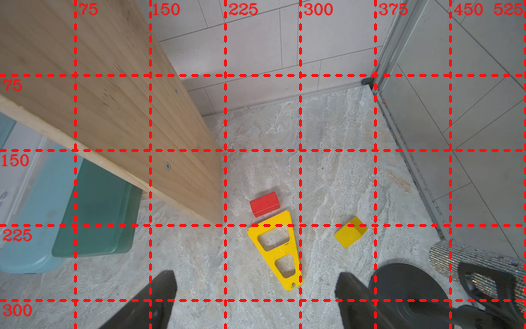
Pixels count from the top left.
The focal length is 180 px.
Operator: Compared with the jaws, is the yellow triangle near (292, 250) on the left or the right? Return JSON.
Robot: {"result": "right"}
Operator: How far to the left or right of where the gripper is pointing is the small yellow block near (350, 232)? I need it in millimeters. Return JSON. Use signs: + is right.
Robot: {"right_mm": 175}
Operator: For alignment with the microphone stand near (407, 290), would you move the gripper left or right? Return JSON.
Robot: {"result": "right"}
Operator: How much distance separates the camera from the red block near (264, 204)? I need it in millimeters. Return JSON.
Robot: {"result_mm": 384}
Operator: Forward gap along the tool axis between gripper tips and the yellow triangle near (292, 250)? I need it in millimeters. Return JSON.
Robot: {"result_mm": 193}
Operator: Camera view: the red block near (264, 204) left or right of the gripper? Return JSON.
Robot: {"result": "right"}
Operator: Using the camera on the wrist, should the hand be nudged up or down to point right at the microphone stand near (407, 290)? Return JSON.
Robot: {"result": "down"}
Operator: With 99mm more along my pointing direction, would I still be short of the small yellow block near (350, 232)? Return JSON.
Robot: {"result": true}
